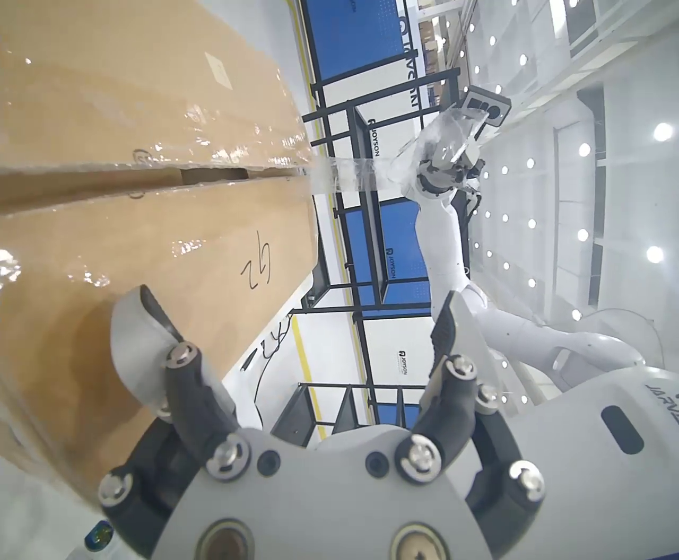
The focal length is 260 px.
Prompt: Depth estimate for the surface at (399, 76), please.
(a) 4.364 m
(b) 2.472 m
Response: (b) 2.472 m

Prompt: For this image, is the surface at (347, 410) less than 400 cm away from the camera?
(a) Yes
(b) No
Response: (a) Yes

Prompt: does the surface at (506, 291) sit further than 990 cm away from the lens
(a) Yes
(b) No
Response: (b) No

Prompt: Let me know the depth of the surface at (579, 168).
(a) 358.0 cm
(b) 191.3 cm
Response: (a) 358.0 cm

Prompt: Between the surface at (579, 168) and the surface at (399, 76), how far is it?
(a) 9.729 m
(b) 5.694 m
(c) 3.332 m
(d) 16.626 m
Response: (c) 3.332 m

